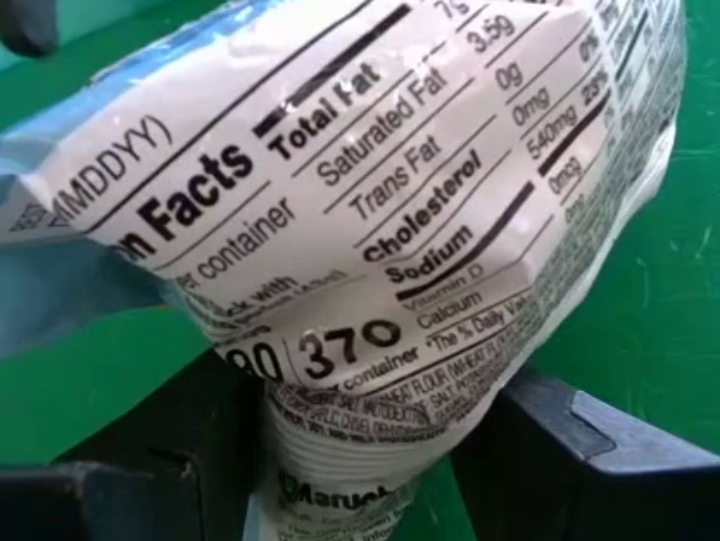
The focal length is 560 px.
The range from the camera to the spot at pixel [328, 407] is 2.6 inches.
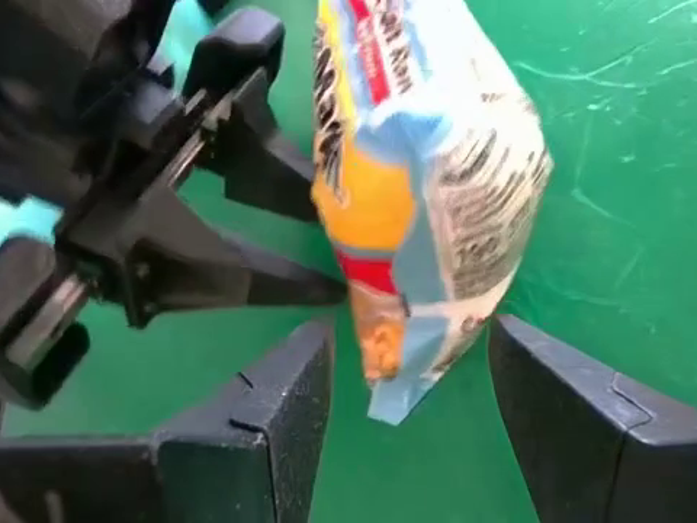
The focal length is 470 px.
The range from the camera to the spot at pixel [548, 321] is 5.9 inches.
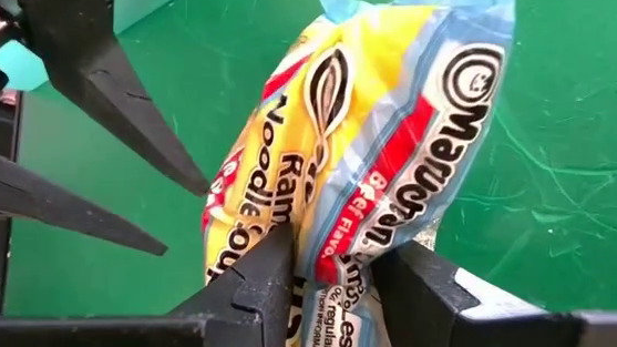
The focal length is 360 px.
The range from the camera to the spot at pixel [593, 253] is 4.4 inches.
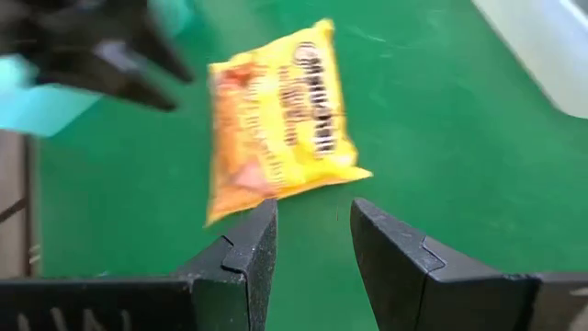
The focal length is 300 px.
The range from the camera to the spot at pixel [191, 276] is 1.4 inches.
